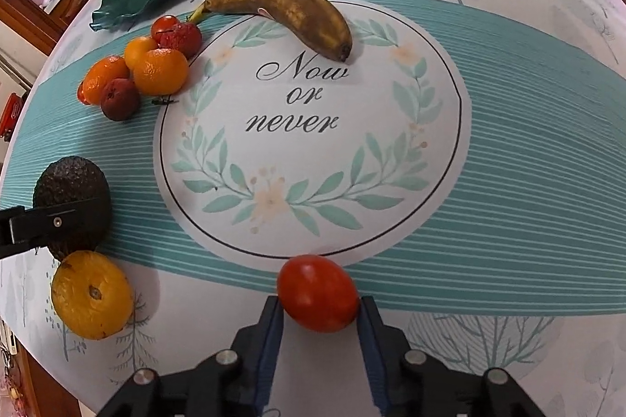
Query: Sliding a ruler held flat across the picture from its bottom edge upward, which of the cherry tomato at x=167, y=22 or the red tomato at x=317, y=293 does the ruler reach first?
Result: the red tomato
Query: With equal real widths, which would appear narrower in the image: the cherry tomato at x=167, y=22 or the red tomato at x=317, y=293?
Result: the cherry tomato
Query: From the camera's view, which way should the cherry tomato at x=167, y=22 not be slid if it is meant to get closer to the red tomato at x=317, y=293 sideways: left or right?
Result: left
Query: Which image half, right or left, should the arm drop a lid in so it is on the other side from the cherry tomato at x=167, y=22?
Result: right
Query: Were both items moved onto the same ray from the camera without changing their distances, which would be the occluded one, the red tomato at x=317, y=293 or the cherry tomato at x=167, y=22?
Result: the cherry tomato
